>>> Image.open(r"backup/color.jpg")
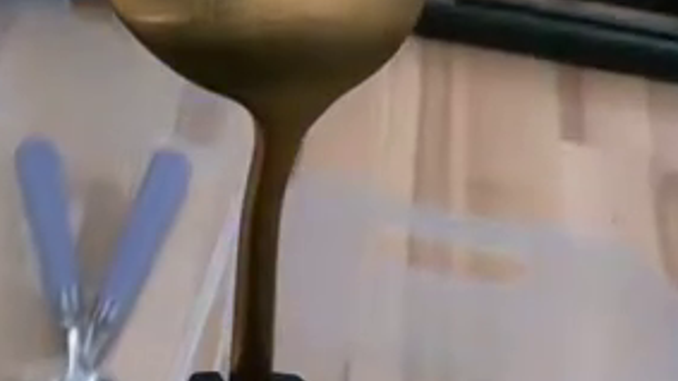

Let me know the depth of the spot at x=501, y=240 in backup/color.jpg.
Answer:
The range from the camera to the spot at x=501, y=240 in backup/color.jpg is 371 millimeters.
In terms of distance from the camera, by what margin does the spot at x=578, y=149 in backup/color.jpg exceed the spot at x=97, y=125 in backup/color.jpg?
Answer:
Relative to the spot at x=97, y=125 in backup/color.jpg, the spot at x=578, y=149 in backup/color.jpg is further back by 55 millimeters.
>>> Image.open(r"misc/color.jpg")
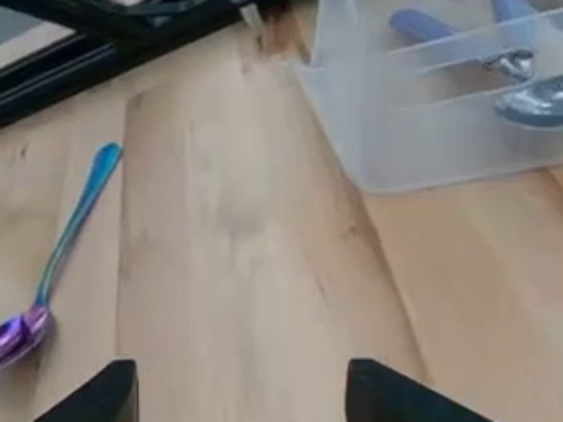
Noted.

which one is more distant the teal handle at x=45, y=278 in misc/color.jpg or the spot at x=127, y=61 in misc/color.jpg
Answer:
Looking at the teal handle at x=45, y=278 in misc/color.jpg and the spot at x=127, y=61 in misc/color.jpg, the one further back is the spot at x=127, y=61 in misc/color.jpg.
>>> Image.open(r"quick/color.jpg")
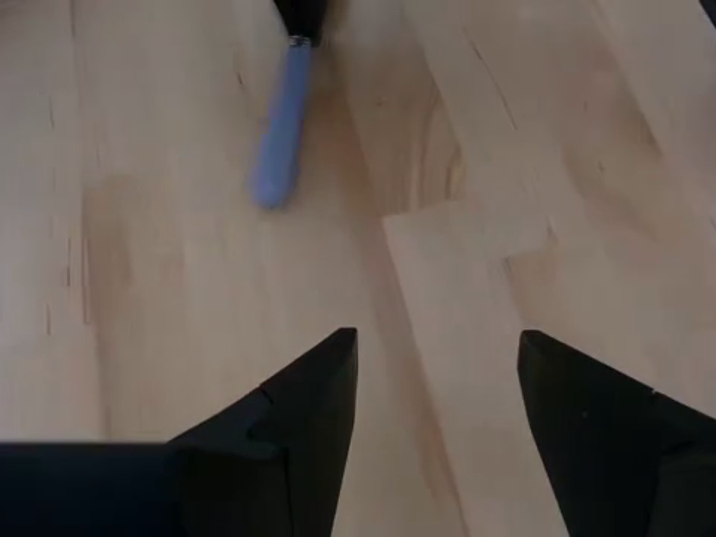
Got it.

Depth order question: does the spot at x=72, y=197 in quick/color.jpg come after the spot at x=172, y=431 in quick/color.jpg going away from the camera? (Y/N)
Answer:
Y
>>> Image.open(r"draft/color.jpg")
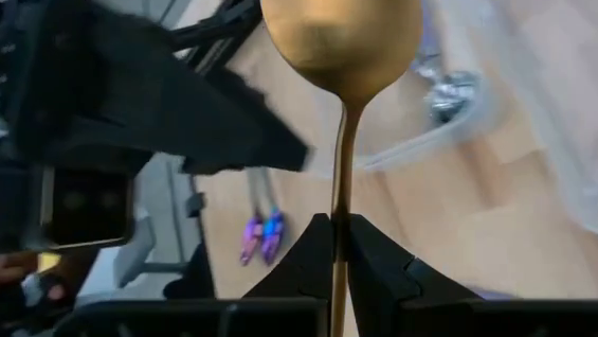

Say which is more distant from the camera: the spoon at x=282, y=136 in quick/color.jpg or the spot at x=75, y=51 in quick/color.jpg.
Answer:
Seen from the camera, of the spoon at x=282, y=136 in quick/color.jpg and the spot at x=75, y=51 in quick/color.jpg the further one is the spot at x=75, y=51 in quick/color.jpg.
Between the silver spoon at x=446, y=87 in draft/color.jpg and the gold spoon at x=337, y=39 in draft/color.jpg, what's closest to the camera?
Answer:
For the silver spoon at x=446, y=87 in draft/color.jpg versus the gold spoon at x=337, y=39 in draft/color.jpg, closer to the camera is the gold spoon.
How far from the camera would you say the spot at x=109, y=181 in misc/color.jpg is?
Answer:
Relative to the camera, the spot at x=109, y=181 in misc/color.jpg sits at a depth of 429 millimeters.
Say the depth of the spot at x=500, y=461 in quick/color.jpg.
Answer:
The z-distance from the camera to the spot at x=500, y=461 in quick/color.jpg is 184 millimeters.
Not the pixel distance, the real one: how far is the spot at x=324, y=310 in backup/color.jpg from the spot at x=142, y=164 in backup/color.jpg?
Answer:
distance from the spot at x=324, y=310 in backup/color.jpg to the spot at x=142, y=164 in backup/color.jpg is roughly 108 millimeters
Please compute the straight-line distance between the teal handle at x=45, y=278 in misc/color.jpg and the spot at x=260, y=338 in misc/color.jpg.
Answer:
The direct distance between the teal handle at x=45, y=278 in misc/color.jpg and the spot at x=260, y=338 in misc/color.jpg works out to 152 millimeters.
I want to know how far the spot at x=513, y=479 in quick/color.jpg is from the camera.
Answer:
The distance between the lens and the spot at x=513, y=479 in quick/color.jpg is 182 millimeters.
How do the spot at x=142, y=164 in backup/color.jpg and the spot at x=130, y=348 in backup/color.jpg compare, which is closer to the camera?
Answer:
Between the spot at x=142, y=164 in backup/color.jpg and the spot at x=130, y=348 in backup/color.jpg, the one that comes first in depth is the spot at x=130, y=348 in backup/color.jpg.
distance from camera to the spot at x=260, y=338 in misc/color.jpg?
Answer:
The spot at x=260, y=338 in misc/color.jpg appears at a camera distance of 297 millimeters.
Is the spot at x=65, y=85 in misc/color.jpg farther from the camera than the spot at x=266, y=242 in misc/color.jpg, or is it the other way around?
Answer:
For the spot at x=65, y=85 in misc/color.jpg versus the spot at x=266, y=242 in misc/color.jpg, the deeper object is the spot at x=65, y=85 in misc/color.jpg.
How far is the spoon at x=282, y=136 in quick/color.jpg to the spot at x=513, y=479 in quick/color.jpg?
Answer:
The actual distance between the spoon at x=282, y=136 in quick/color.jpg and the spot at x=513, y=479 in quick/color.jpg is close to 181 millimeters.
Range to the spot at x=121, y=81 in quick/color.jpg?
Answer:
The spot at x=121, y=81 in quick/color.jpg appears at a camera distance of 265 millimeters.
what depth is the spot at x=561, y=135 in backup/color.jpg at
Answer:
The spot at x=561, y=135 in backup/color.jpg is at a depth of 421 millimeters.
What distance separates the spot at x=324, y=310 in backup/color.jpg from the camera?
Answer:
The spot at x=324, y=310 in backup/color.jpg lies at roughly 327 millimeters from the camera.
